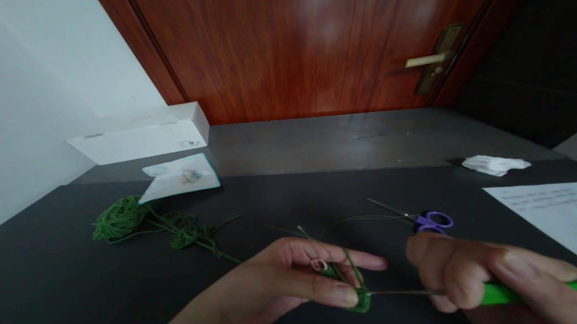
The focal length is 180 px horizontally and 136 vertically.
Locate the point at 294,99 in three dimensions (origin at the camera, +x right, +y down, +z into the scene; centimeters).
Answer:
(1.9, -32.1, 68.4)

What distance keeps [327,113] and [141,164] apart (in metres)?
0.741

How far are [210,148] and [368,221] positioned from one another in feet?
1.738

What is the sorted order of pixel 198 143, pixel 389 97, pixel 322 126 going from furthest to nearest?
pixel 389 97 → pixel 322 126 → pixel 198 143

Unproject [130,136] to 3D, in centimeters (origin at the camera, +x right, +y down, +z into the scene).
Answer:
(-44.8, -9.5, 45.9)

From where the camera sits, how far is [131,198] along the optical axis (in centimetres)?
32.1

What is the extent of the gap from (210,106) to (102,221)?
1.937ft

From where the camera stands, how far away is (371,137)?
544 millimetres

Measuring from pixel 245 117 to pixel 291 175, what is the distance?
1.530 feet

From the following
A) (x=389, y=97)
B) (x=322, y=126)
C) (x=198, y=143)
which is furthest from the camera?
(x=389, y=97)

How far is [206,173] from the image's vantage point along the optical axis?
437mm

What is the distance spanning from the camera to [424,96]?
0.692m

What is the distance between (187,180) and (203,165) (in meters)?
0.066

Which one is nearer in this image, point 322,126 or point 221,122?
point 322,126

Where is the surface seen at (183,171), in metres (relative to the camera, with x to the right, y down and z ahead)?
(-0.262, 0.030, 0.417)

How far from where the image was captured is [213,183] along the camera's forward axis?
0.400 meters

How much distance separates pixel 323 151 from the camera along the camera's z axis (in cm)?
49.4

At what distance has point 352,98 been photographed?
0.691 m

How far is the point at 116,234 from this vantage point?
287mm

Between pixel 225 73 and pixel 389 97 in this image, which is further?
pixel 389 97

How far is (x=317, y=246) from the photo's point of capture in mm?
165

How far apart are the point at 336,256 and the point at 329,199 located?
202mm
